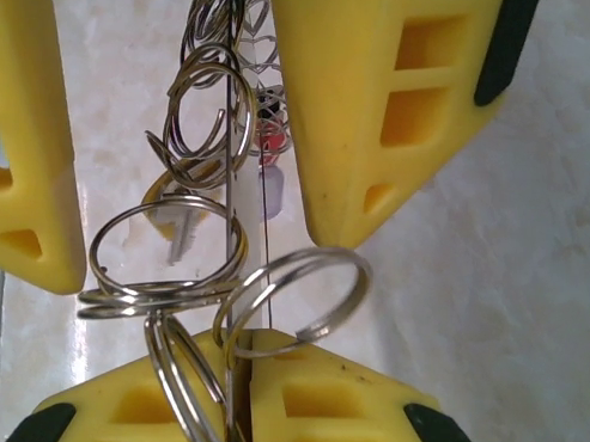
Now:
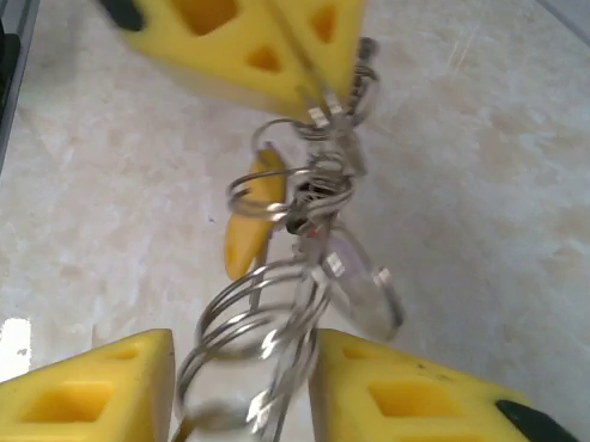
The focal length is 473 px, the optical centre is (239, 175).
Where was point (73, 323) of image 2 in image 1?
[110, 208]
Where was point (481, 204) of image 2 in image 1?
[567, 68]
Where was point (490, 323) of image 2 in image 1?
[558, 206]
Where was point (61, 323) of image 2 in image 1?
[98, 209]
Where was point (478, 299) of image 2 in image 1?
[547, 180]
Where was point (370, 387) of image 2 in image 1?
on the gripper
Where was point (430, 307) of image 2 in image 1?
[489, 189]
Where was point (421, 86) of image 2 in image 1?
out of view
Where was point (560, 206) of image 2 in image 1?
out of view
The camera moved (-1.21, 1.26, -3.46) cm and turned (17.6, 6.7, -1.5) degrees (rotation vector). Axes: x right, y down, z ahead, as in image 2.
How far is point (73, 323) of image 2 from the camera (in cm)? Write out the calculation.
In image 1: (110, 208)
Lens distortion: small
Without the rotation = (110, 208) rotated by (-17.6, -6.7, 1.5) degrees = (33, 362)
Parallax in x = 33 - 73 = -40 px
Pixels from centre = 33 - 239 = -206 px
Depth = (focal length * move right - pixels from centre * move ahead) / parallax = (473 * (-1.21) - (-206) * (-3.46)) / (-40) = (-572.33 - 712.76) / (-40) = -1285.09 / (-40) = 32.1 cm
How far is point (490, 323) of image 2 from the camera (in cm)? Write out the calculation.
In image 1: (558, 206)
Lens distortion: small
Without the rotation = (558, 206) rotated by (-17.6, -6.7, 1.5) degrees = (499, 360)
Parallax in y = 360 - 323 = 37 px
Pixels from centre = 360 - 175 = 185 px
Depth = (focal length * move down - pixels from centre * move ahead) / parallax = (473 * 1.26 - 185 * (-3.46)) / 37 = (595.98 - (-640.1)) / 37 = 1236.08 / 37 = 33.4 cm
